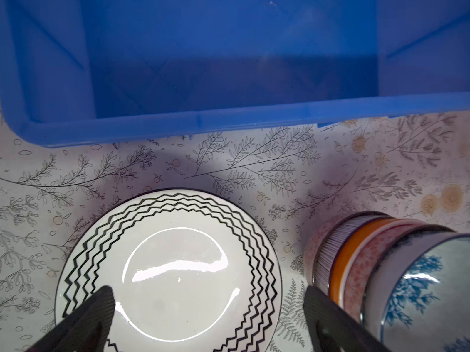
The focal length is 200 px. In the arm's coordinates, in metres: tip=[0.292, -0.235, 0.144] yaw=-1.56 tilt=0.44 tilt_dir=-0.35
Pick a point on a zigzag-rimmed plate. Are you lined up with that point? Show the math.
Zigzag-rimmed plate: pixel (181, 254)
Spot straight below the gripper: (190, 229)
Error right in the image: about -0.008 m
Error up in the image: about -0.027 m
Image right, in the arm's axes = (cos(yaw), sin(yaw)) = (cos(-1.56), sin(-1.56)) = (0.011, -1.000)
Image up, in the arm's axes = (-sin(yaw), cos(yaw)) = (1.000, 0.011)
Move = error right * image right + error up * image up = -0.008 * (0.011, -1.000) + (-0.027) * (1.000, 0.011) = (-0.027, 0.008) m
Target = tip + move = (0.292, -0.235) + (-0.027, 0.008) = (0.265, -0.227) m
Distance to move = sqrt((-0.027)^2 + 0.008^2) = 0.028 m
Lined up (within 0.02 m)? 0.028 >= 0.02, so no
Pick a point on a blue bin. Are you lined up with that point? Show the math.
Blue bin: pixel (109, 70)
Spot straight below the gripper: (190, 229)
Error right in the image: about -0.078 m
Error up in the image: about 0.153 m
Image right, in the arm's axes = (cos(yaw), sin(yaw)) = (cos(-1.56), sin(-1.56)) = (0.011, -1.000)
Image up, in the arm's axes = (-sin(yaw), cos(yaw)) = (1.000, 0.011)
Move = error right * image right + error up * image up = -0.078 * (0.011, -1.000) + 0.153 * (1.000, 0.011) = (0.152, 0.080) m
Target = tip + move = (0.292, -0.235) + (0.152, 0.080) = (0.444, -0.155) m
Distance to move = sqrt(0.152^2 + 0.080^2) = 0.172 m
Lined up (within 0.02 m)? 0.172 >= 0.02, so no
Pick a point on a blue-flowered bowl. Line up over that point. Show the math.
Blue-flowered bowl: pixel (442, 312)
Spot straight below the gripper: (190, 229)
Error right in the image: about 0.221 m
Error up in the image: about -0.060 m
Image right, in the arm's axes = (cos(yaw), sin(yaw)) = (cos(-1.56), sin(-1.56)) = (0.011, -1.000)
Image up, in the arm's axes = (-sin(yaw), cos(yaw)) = (1.000, 0.011)
Move = error right * image right + error up * image up = 0.221 * (0.011, -1.000) + (-0.060) * (1.000, 0.011) = (-0.058, -0.222) m
Target = tip + move = (0.292, -0.235) + (-0.058, -0.222) = (0.234, -0.457) m
Distance to move = sqrt((-0.058)^2 + (-0.222)^2) = 0.229 m
Lined up before moving (within 0.02 m)? 0.229 >= 0.02, so no
